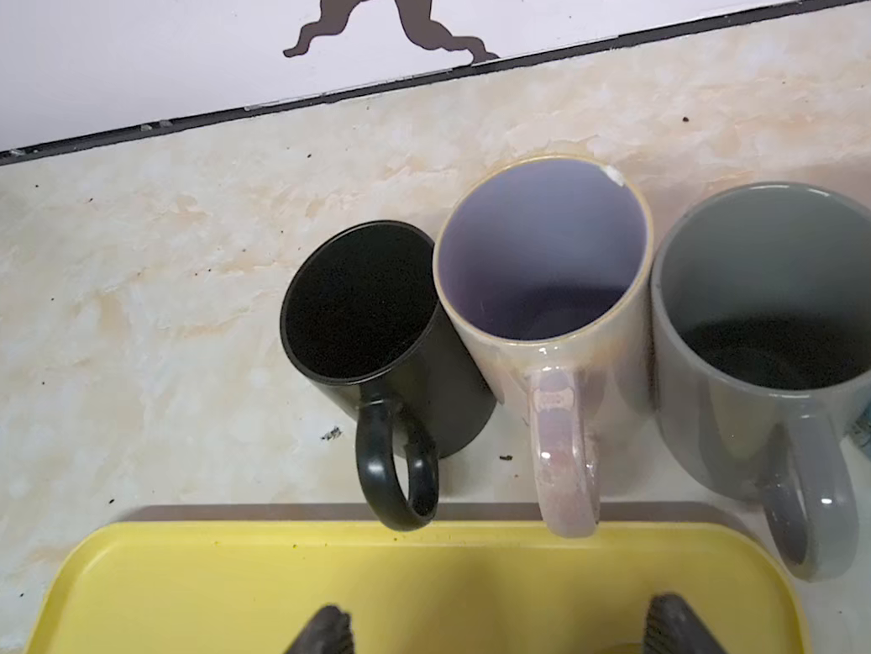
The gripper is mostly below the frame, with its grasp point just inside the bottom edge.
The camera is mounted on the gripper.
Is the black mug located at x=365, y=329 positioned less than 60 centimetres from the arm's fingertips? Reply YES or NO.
YES.
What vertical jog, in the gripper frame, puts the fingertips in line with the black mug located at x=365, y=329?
Down 6.1 centimetres.
